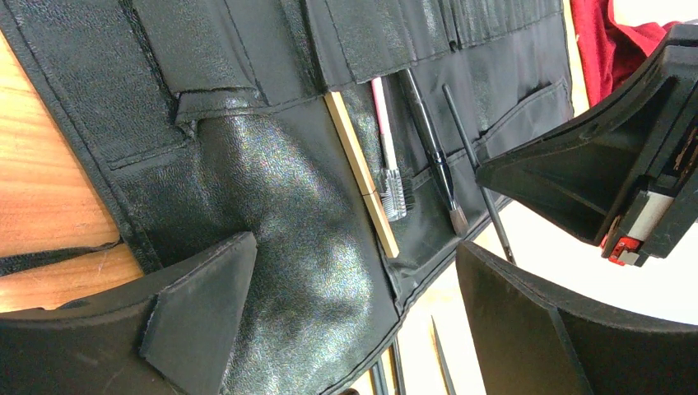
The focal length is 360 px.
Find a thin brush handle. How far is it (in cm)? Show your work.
Position in the image: (376, 82)
Edges: (375, 78), (392, 168)
Span in the image = √((392 − 375)² + (168 − 78)²) = 92 px
Real span ≈ 5.0 cm
Depth = focal length × real span ÷ span in the image = 360 × 5.0 ÷ 92 = 19.6 cm
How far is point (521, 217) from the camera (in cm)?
34.1
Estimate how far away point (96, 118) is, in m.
0.115
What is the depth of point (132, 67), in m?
0.121
